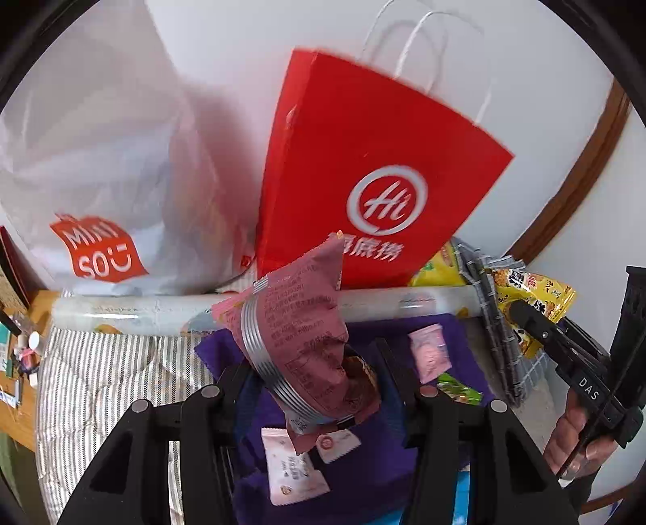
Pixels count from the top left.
<question>Quick one: the point at (455, 305) or the point at (381, 380), which is farther out from the camera?</question>
<answer>The point at (455, 305)</answer>
<question>Compute the depth of the point at (407, 193) in camera coordinates. Round it. Say it as you would aloud.</question>
<answer>Twenty-three centimetres</answer>
<question>camera to the point at (126, 330) distance pls
Round it. Say it as you would aloud.</question>
<answer>Nineteen centimetres</answer>
